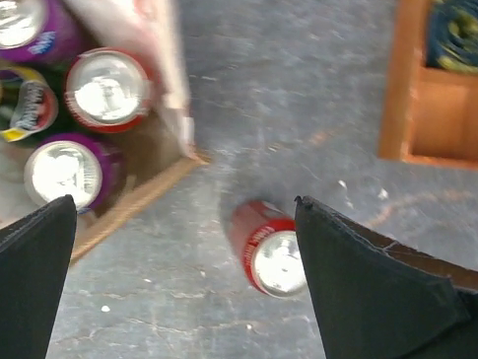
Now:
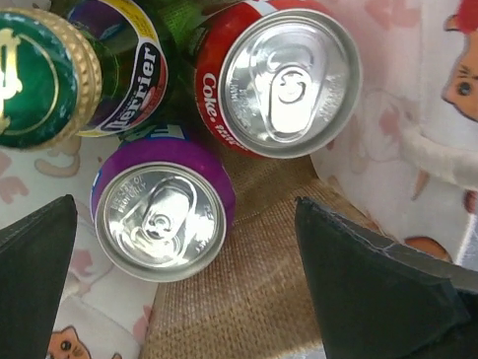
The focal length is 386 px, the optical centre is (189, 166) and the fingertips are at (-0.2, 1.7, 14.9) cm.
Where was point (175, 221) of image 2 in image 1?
[69, 172]
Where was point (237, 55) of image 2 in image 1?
[78, 79]
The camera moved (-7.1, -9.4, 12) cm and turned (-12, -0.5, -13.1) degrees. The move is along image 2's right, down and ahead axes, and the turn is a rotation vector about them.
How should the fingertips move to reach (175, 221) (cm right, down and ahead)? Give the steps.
Same point in image 1: (69, 172)
Lens distortion: small
Without the rotation = (69, 172) rotated by (12, 0.5, 13.1) degrees = (81, 63)
Disparity in y = 63 - 221 = -158 px
Pixels from centre = 63 - 166 = -103 px
Depth = (focal length × move down - pixels from centre × move ahead) / disparity = (386 × (-9.4) - (-103) × 12) / (-158) = (-3628.4 - (-1236)) / (-158) = -2392.4 / (-158) = 15.1 cm
Right of the camera = (x - centre x) × depth / focal length = (175 - 189) × 15.1 / 386 = -0.5 cm
Down from the camera = (y - centre y) × depth / focal length = (221 - 166) × 15.1 / 386 = 2.2 cm
Offset = (right, down, depth) - fingertips = (-0.5, 2.2, 15.1) - (-0.2, 1.7, 14.9) = (-0.3, 0.5, 0.2) cm
Would the fingertips close on that exact spot? yes
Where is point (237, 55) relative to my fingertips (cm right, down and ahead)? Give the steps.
Same point in image 1: (78, 79)
Lens distortion: small
Without the rotation = (78, 79) rotated by (12, 0.5, 13.1) degrees = (107, -36)
Disparity in x = 107 - 237 = -130 px
Pixels from centre = 107 - 189 = -82 px
Depth = (focal length × move right - pixels from centre × move ahead) / disparity = (386 × (-7.1) - (-82) × 12) / (-130) = (-2740.6 - (-984)) / (-130) = -1756.6 / (-130) = 13.5 cm
Right of the camera = (x - centre x) × depth / focal length = (237 - 189) × 13.5 / 386 = 1.7 cm
Down from the camera = (y - centre y) × depth / focal length = (55 - 166) × 13.5 / 386 = -3.9 cm
Offset = (right, down, depth) - fingertips = (1.7, -3.9, 13.5) - (-0.2, 1.7, 14.9) = (1.9, -5.6, -1.4) cm
Would the fingertips close on that exact spot? no
